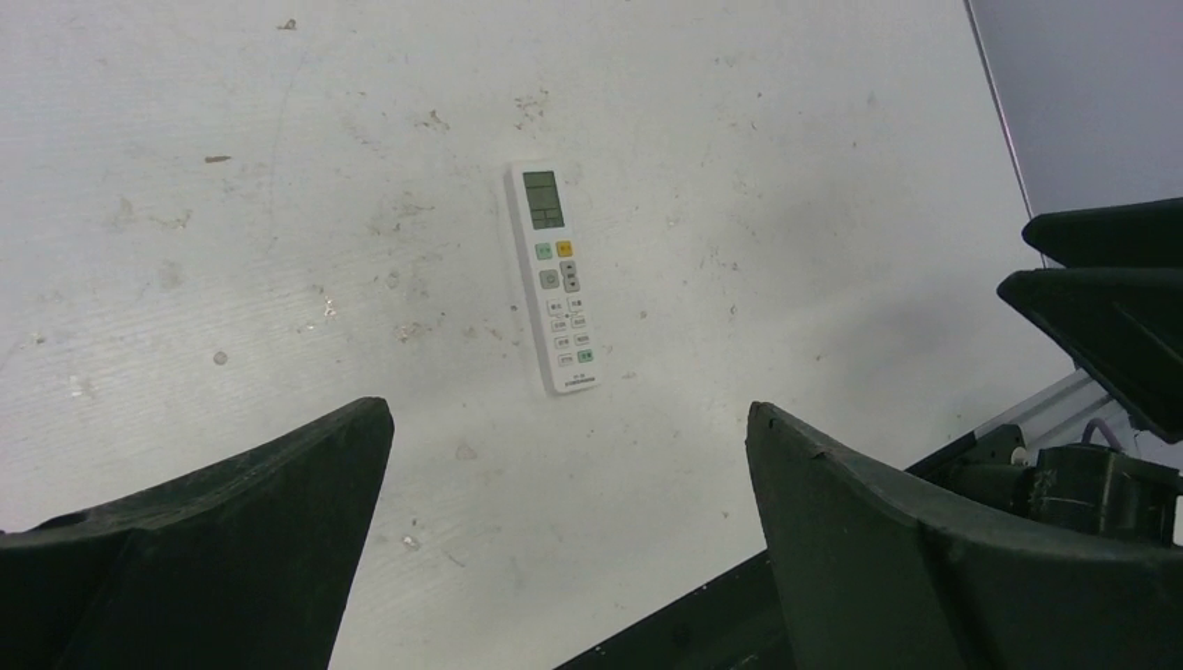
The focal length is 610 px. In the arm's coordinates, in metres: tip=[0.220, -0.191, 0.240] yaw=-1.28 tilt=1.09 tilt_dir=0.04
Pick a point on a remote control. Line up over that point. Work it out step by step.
Remote control: pixel (548, 250)
Where the gripper would land: (417, 424)
Error right in the picture ≈ 0.073 m
Error up in the picture ≈ 0.110 m
Picture right, in the arm's axes = (cos(yaw), sin(yaw)) = (cos(-1.28), sin(-1.28)) = (0.287, -0.958)
Picture up, in the arm's axes = (-sin(yaw), cos(yaw)) = (0.958, 0.287)
Move = error right * picture right + error up * picture up = 0.073 * (0.287, -0.958) + 0.110 * (0.958, 0.287) = (0.126, -0.038) m
Target = tip + move = (0.220, -0.191) + (0.126, -0.038) = (0.346, -0.229) m
Length of the move = sqrt(0.126^2 + (-0.038)^2) = 0.132 m
Lined up before the move (within 0.02 m)? 0.132 >= 0.02, so no
